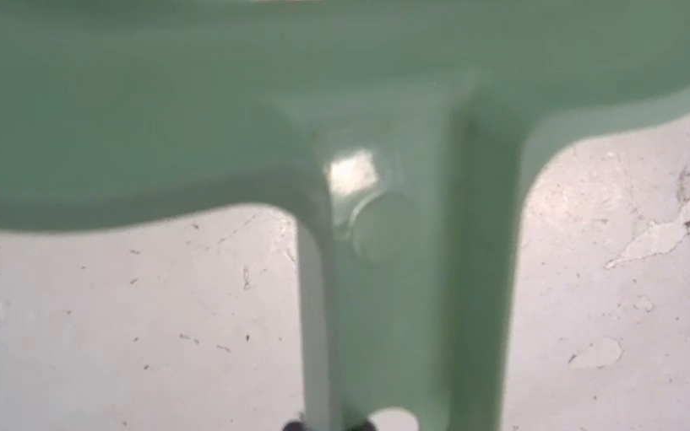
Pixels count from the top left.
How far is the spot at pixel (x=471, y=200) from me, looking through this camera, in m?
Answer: 0.077 meters
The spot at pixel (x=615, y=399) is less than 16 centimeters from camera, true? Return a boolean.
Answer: false
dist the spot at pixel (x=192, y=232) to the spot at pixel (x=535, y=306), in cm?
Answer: 11.5 centimeters
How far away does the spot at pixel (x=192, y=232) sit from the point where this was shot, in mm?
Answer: 177 millimeters
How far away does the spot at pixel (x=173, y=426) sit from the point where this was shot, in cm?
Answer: 20.9 centimeters
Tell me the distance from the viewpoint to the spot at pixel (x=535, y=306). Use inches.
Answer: 7.8 inches
